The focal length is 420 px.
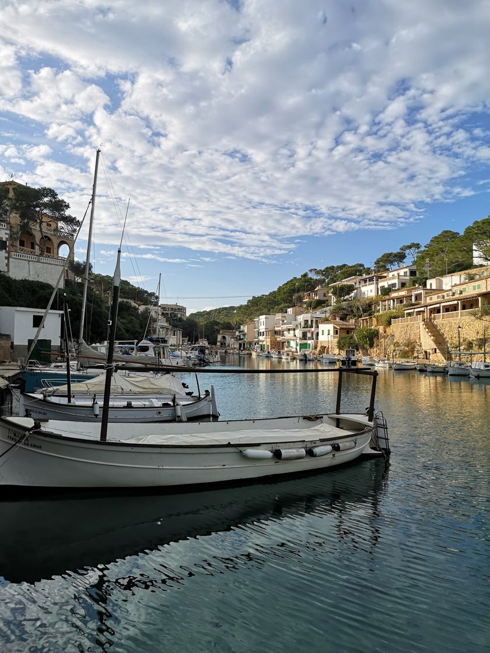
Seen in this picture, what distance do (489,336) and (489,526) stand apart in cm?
4597

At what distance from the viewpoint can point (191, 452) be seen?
8742 millimetres

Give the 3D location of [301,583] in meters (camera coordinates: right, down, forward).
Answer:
(0.82, 3.70, 6.00)

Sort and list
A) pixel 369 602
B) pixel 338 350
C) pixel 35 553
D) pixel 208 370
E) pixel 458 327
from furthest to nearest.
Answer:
pixel 338 350, pixel 458 327, pixel 208 370, pixel 35 553, pixel 369 602

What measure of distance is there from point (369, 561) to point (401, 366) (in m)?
48.4

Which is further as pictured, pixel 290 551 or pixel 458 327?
pixel 458 327

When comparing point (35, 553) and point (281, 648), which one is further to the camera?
point (35, 553)

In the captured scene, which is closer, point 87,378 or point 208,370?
point 208,370

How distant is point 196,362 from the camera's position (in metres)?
56.5

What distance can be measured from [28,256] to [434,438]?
136ft

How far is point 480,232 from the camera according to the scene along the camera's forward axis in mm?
60344

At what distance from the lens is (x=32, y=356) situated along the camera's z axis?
88.5ft

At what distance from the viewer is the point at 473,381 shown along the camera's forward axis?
3897cm

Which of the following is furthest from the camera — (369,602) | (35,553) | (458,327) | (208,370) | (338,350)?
(338,350)

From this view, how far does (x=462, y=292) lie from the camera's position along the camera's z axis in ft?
184

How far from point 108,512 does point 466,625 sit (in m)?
6.07

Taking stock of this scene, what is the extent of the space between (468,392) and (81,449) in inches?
1168

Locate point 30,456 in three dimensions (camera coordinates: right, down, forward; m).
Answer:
(-4.16, 2.53, 8.10)

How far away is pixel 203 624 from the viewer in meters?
5.09

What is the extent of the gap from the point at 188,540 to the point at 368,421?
7193mm

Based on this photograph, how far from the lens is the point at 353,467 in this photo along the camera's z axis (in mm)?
11773

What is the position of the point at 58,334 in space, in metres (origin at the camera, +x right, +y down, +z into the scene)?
(-14.47, 0.61, 32.34)

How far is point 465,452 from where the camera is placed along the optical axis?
13500 mm
